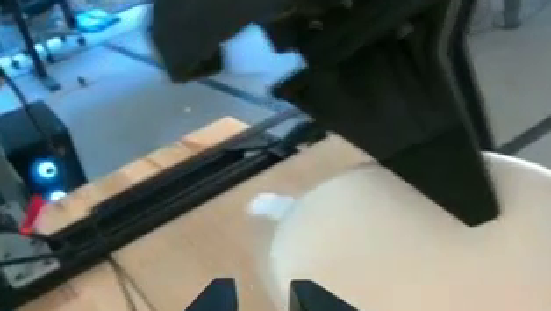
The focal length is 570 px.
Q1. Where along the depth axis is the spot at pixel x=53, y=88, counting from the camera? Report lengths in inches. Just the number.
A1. 144.4

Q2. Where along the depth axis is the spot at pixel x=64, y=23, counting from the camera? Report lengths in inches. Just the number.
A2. 166.9

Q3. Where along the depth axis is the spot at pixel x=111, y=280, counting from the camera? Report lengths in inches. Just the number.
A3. 22.0

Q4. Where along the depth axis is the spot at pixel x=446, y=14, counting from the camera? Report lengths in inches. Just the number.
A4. 6.2

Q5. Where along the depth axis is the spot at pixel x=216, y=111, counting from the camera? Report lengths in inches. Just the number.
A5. 121.0

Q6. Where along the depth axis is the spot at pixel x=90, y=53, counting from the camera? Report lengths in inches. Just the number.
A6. 174.2

